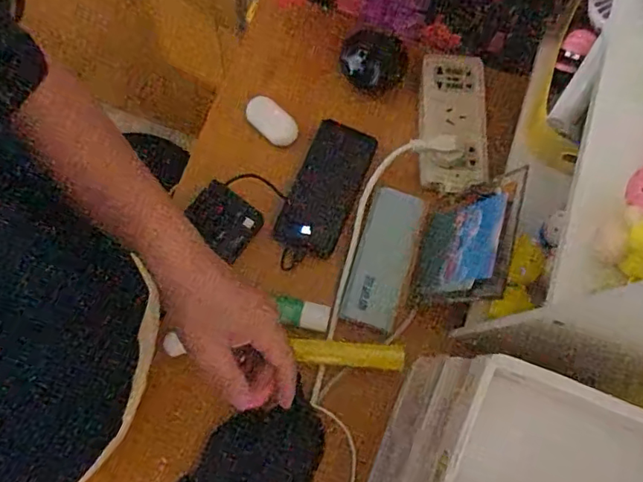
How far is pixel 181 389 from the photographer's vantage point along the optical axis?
0.568 meters

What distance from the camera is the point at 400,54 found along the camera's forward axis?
656mm

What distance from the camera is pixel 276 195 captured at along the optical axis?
2.009ft

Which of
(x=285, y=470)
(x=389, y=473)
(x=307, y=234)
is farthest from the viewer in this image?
(x=307, y=234)

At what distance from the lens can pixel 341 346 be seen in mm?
569

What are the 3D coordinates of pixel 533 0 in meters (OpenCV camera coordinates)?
(0.235, -0.268, 0.593)

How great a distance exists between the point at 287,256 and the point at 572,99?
332mm

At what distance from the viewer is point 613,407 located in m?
0.353

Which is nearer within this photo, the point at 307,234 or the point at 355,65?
the point at 307,234

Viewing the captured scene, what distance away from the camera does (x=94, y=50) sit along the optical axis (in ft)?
3.101

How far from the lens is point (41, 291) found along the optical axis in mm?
415

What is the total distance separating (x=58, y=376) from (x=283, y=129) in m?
0.362

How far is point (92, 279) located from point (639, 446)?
1.416 feet

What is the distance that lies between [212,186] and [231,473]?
12.08 inches

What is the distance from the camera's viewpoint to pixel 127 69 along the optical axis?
3.156 feet

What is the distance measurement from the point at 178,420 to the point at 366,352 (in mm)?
212

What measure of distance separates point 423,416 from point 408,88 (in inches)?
15.76

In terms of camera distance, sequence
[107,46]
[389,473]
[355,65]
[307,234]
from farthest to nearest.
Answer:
[107,46] → [355,65] → [307,234] → [389,473]

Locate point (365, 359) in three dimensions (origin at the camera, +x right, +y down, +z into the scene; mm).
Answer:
(47, 126, 566)

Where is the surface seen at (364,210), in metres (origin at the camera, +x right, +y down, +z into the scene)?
(0.049, -0.035, 0.613)

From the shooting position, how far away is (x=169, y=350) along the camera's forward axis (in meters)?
0.563

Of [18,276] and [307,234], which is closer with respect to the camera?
[18,276]

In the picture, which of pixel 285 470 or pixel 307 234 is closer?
pixel 285 470
